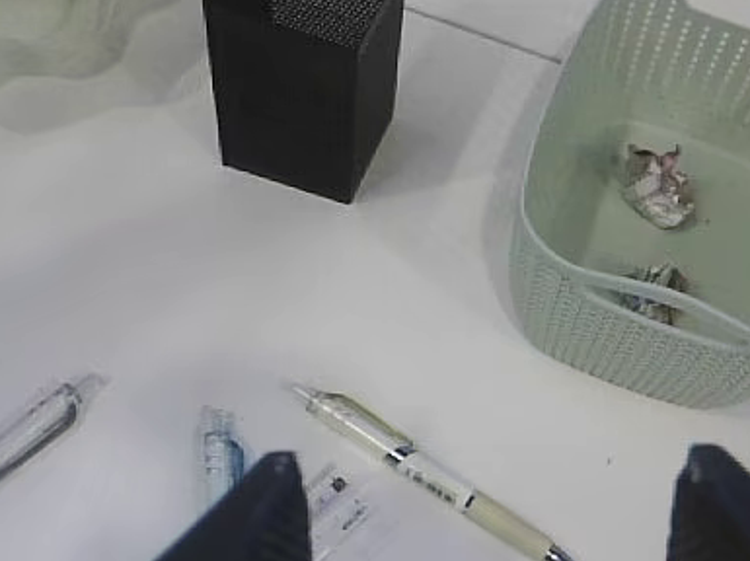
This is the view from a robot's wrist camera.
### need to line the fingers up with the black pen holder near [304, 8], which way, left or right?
left

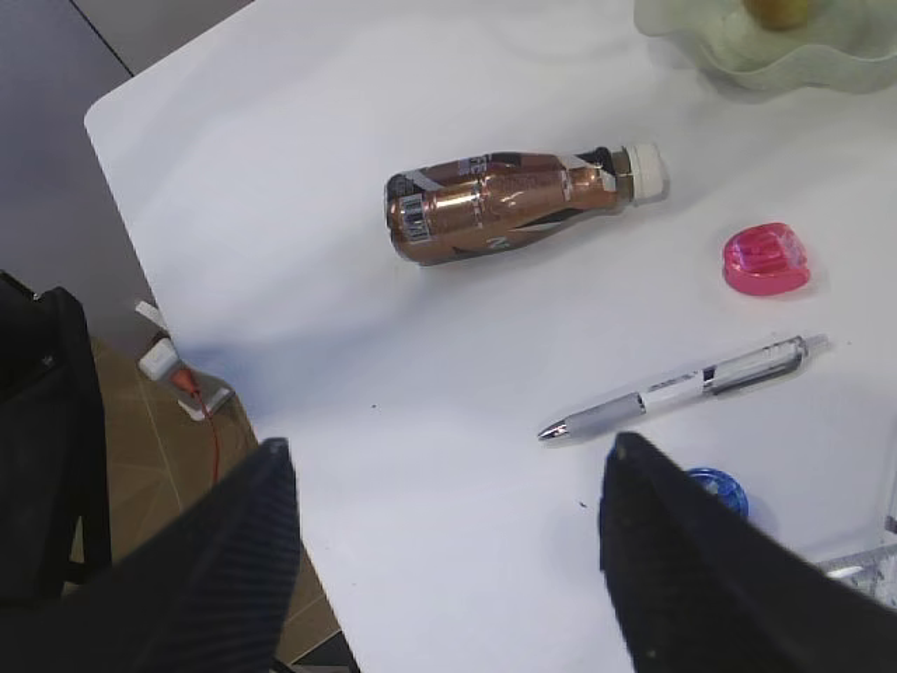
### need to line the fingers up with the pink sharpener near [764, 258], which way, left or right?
right

